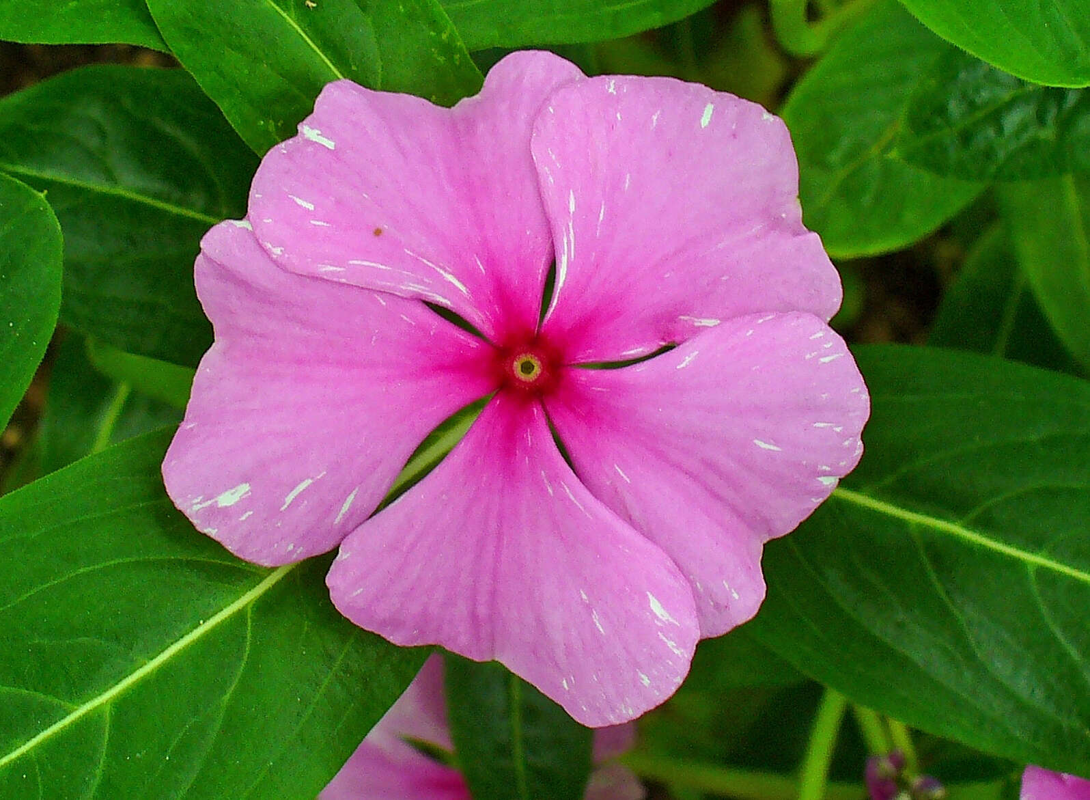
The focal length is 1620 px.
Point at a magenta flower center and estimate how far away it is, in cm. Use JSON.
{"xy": [528, 365], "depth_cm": 10.2}
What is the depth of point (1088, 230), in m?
0.14
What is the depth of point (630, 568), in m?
0.10
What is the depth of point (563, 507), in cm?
9.7
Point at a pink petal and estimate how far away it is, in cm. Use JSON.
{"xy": [524, 576], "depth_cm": 9.7}
